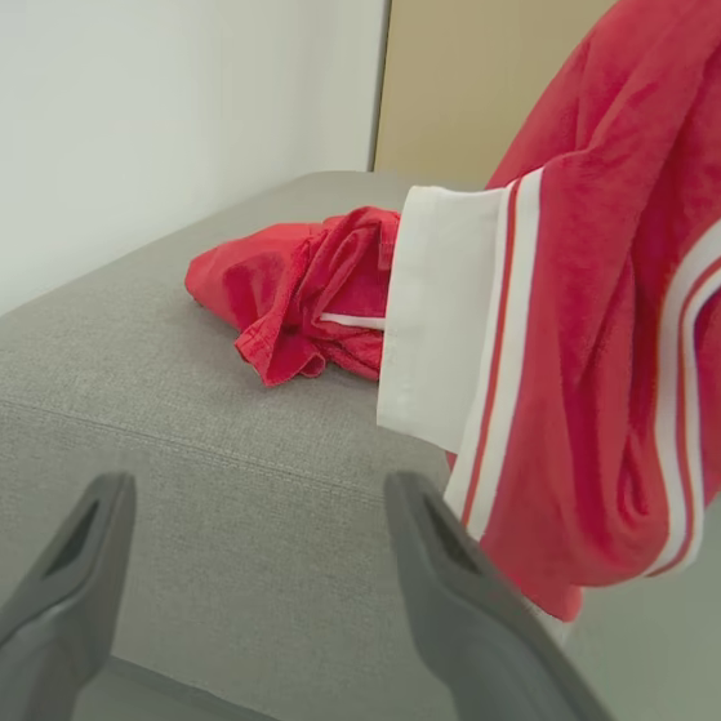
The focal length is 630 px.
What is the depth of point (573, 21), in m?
1.48
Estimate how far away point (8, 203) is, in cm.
68.0
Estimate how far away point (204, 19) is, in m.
0.92
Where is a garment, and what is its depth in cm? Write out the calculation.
Location: (293, 281)
Edge pixels: (290, 224), (300, 373)
Apparent size = √((300 - 290)² + (373 - 224)²) = 149 px
Physical size ≈ 10.4 cm
Depth = focal length × physical size / apparent size = 630 × 10.4 / 149 = 44.0 cm
